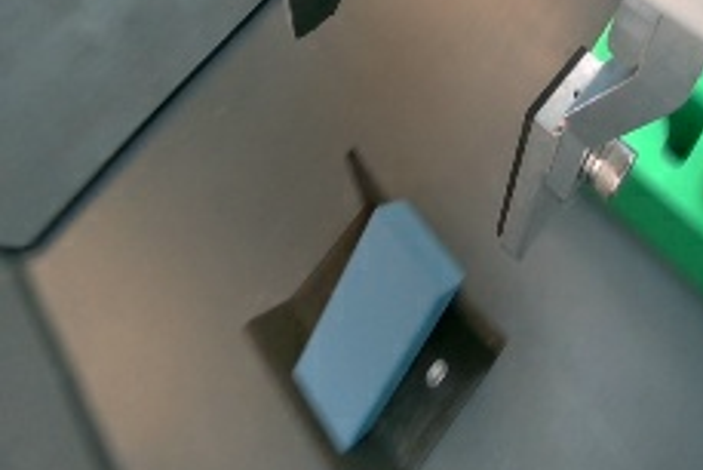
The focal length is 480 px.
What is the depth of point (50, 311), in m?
0.358
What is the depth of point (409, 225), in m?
0.261
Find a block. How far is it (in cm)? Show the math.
Location: (400, 281)
Edge pixels: (330, 299), (415, 353)
Size in pixels = sqrt((415 - 330)^2 + (353 - 299)^2) = 101 px
True size ≈ 5.4 cm
Depth = focal length * true size / size in pixels = 480 * 5.4 / 101 = 25.7 cm
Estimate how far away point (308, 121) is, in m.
0.376
